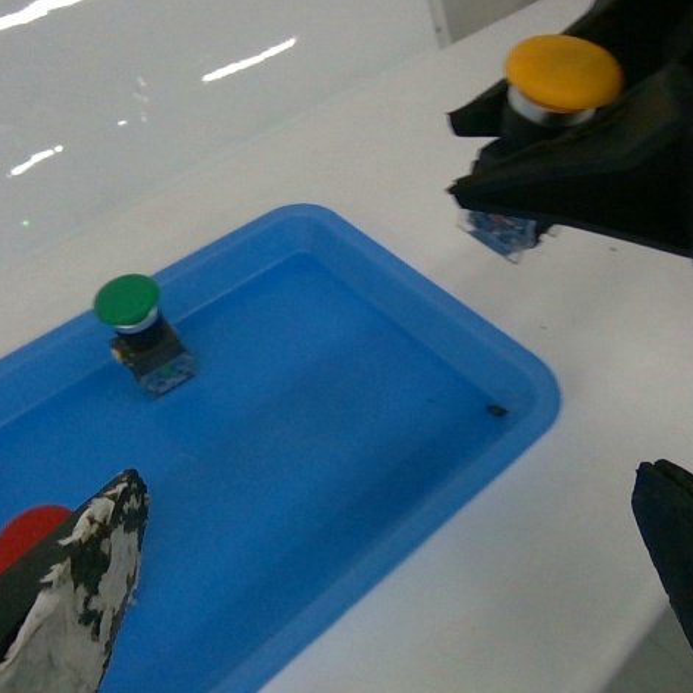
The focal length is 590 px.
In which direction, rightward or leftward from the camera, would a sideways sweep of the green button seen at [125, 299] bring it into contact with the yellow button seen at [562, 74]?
rightward
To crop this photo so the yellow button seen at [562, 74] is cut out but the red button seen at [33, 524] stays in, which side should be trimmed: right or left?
right
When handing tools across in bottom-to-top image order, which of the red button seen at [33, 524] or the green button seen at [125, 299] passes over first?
the red button
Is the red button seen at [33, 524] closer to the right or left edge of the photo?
left
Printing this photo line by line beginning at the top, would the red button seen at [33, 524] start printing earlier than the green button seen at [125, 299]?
no
